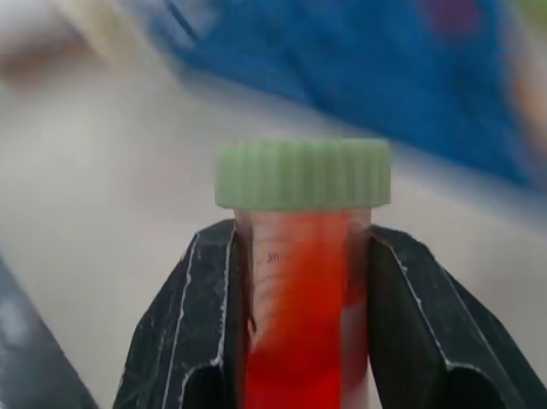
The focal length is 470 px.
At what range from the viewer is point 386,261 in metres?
0.081

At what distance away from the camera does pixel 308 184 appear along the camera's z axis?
0.076 m

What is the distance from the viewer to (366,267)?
87mm

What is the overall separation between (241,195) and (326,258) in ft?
0.060

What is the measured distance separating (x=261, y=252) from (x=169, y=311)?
0.020 metres

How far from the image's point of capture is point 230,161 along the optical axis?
3.22 inches

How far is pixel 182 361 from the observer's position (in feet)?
0.191

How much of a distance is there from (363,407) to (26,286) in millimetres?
232

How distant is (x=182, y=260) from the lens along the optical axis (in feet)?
0.261

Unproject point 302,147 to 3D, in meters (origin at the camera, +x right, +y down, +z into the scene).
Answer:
(0.005, -0.010, 0.077)

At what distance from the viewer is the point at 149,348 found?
62 mm

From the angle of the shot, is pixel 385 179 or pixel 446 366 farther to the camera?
pixel 385 179

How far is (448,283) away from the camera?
7.3 centimetres

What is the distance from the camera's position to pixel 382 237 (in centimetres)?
8.7

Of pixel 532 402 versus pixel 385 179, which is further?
pixel 385 179

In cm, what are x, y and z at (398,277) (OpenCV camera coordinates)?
(2.0, 1.2, 7.6)

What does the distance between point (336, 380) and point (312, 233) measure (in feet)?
0.092

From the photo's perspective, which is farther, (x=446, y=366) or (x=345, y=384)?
(x=345, y=384)

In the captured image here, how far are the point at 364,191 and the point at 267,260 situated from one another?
0.067 feet

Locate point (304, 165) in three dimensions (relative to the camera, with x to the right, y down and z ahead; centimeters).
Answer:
(0.5, -0.6, 7.6)
